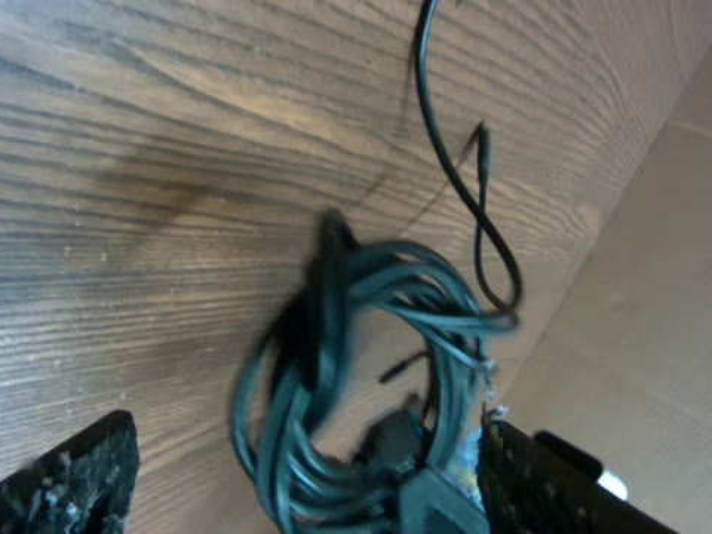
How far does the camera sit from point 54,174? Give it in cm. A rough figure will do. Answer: 13 cm
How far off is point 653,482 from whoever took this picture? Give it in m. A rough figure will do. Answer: 0.81 m
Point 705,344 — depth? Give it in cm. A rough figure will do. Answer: 77 cm
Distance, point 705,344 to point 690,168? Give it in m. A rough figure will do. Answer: 0.27 m
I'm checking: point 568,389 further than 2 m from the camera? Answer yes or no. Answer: No
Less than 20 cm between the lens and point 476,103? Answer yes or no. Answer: No
